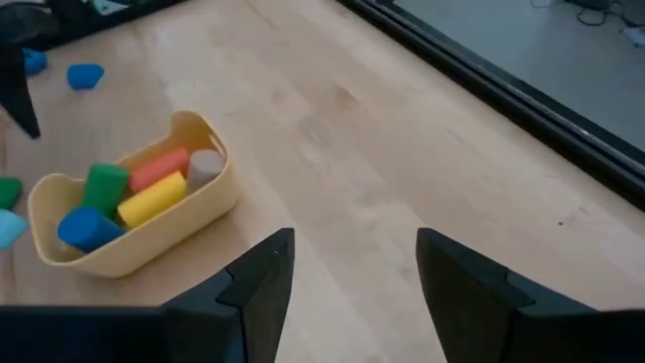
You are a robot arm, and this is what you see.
the green block seen at (106, 183) forward offset from the jaw tips along the gripper's pointing direction	164mm
sideways alignment to the yellow block seen at (162, 196)	Left: 156mm
depth at the yellow block seen at (162, 196)	290mm
left or right from the jaws to the green block seen at (106, 183)	Left
